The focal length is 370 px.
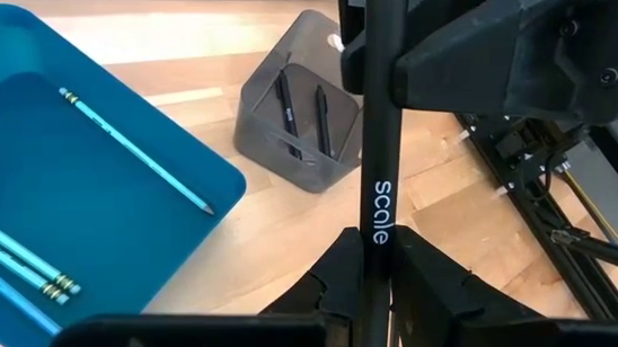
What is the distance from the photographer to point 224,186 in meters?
0.345

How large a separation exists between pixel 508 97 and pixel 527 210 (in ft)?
1.746

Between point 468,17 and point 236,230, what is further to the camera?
point 236,230

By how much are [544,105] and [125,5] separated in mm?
484

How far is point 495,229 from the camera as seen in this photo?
1.699ft

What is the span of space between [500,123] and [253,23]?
41.1 cm

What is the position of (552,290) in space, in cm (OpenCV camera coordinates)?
(35.7, 17.1, 50.5)

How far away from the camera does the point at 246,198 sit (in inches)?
15.46

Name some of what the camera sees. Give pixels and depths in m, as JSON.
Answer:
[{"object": "grey bin", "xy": [307, 122], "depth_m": 0.473}]

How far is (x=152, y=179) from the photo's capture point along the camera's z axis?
1.193ft

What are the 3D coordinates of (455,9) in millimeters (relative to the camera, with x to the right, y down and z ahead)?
(53, -59, 129)

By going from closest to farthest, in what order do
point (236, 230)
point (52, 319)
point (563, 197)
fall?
point (52, 319) < point (236, 230) < point (563, 197)

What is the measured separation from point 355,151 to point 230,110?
6.53 inches

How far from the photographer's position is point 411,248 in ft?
0.275

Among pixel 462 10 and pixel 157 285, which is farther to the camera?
pixel 157 285

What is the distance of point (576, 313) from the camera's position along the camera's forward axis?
0.500 meters

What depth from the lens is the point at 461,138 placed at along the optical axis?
589mm

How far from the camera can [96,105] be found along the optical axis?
36.0 cm
